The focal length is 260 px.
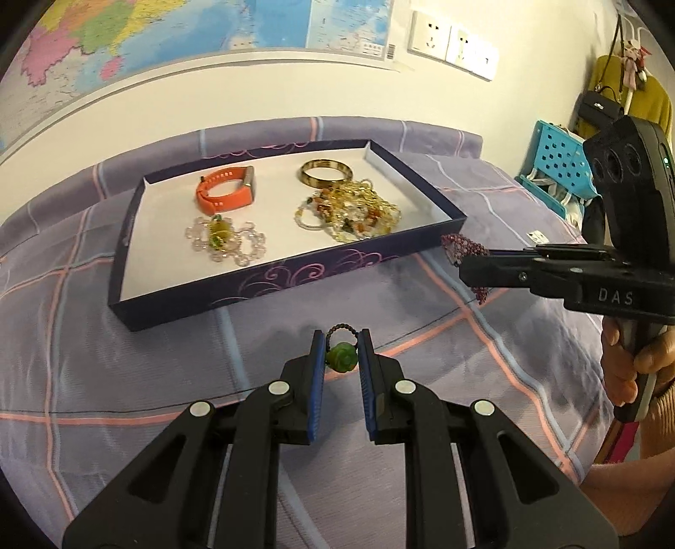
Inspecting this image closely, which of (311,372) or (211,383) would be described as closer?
(311,372)

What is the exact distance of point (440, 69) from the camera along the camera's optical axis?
353mm

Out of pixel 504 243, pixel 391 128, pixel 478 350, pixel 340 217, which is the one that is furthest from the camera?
pixel 391 128

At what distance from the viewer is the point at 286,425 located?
0.220 ft

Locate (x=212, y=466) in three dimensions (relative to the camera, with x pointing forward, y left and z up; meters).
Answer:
(0.052, 0.036, -0.055)

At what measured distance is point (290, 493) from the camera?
0.305 feet

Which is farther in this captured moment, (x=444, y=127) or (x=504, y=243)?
(x=444, y=127)

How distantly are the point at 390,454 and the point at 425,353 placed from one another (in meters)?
0.070

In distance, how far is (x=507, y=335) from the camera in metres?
0.172

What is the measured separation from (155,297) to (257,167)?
0.670 feet

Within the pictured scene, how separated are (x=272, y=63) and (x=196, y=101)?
116 millimetres

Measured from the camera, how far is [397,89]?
1.198ft

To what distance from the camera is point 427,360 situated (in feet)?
0.507

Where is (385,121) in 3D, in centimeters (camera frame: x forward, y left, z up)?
(39.0, -8.0, 26.0)

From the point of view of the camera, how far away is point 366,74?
1.070 ft

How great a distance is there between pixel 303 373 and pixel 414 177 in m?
0.252

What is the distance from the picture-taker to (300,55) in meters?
0.269

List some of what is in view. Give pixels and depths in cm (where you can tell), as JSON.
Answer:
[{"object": "tray", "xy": [295, 275], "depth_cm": 17.2}, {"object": "purple plaid bed", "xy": [126, 380]}]
